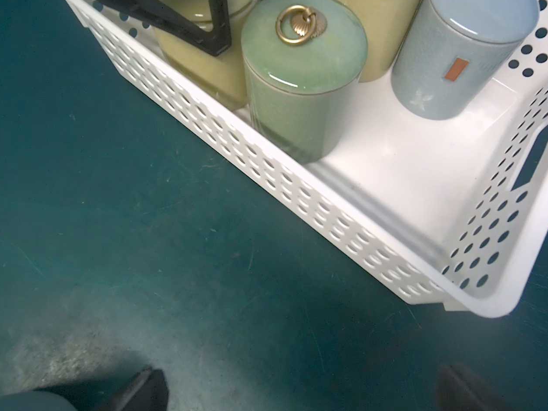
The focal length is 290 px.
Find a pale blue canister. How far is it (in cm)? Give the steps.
Position in the image: (477, 15)
Edge pixels: (421, 4), (496, 69)
Size in the image = √((496 - 421)² + (69 - 4)²) = 99 px
Actual size ≈ 7.3 cm
Distance = focal length × actual size / size in the image = 290 × 7.3 / 99 = 21.4 cm
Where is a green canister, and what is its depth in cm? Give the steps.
Position in the image: (303, 35)
Edge pixels: (243, 56), (352, 92)
Size in the image = √((352 - 243)² + (92 - 56)²) = 115 px
Actual size ≈ 7.1 cm
Distance = focal length × actual size / size in the image = 290 × 7.1 / 115 = 17.9 cm
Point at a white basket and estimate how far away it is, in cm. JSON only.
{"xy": [405, 197], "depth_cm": 25.8}
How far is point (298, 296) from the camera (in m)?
0.222
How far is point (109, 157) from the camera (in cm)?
24.3
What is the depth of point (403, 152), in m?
0.272
